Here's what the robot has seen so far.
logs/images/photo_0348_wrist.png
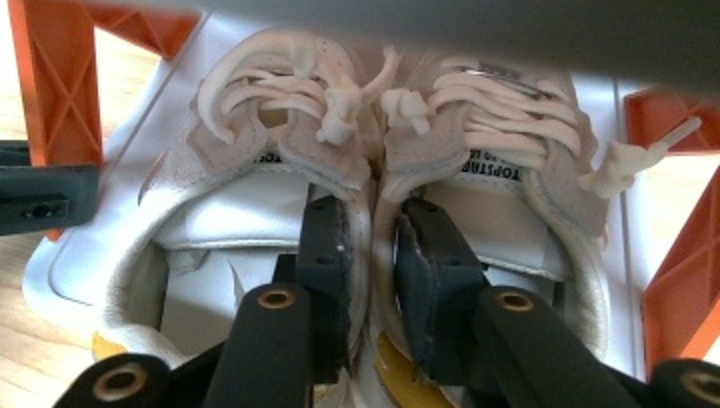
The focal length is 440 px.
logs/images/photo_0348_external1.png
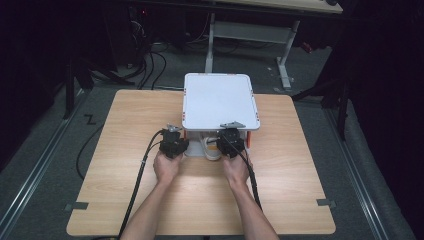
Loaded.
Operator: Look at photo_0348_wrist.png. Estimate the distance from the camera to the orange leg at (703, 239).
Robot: ~0.15 metres
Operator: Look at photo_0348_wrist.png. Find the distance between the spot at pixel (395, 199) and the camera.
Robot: ~0.11 metres
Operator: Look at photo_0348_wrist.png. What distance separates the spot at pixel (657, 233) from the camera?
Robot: ~0.20 metres
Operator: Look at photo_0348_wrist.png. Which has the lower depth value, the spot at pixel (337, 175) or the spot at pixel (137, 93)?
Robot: The spot at pixel (337, 175)
